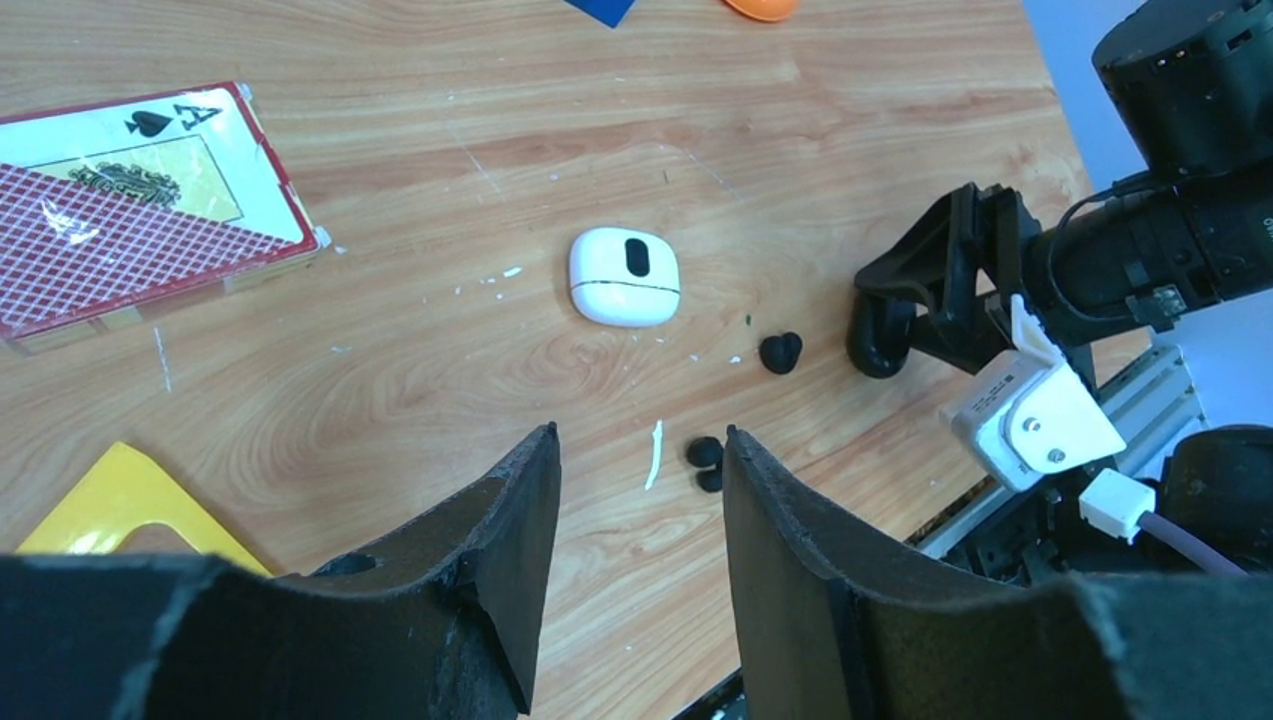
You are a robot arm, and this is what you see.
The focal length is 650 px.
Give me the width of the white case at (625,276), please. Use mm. I'd estimate 52 mm.
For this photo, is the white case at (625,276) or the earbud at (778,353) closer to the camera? Pretty sure it's the white case.
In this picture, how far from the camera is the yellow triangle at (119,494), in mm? It's 193 mm away.
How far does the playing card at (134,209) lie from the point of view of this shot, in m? 0.204 m or so.
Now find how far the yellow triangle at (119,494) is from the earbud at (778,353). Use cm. Roughly 27.9 cm.
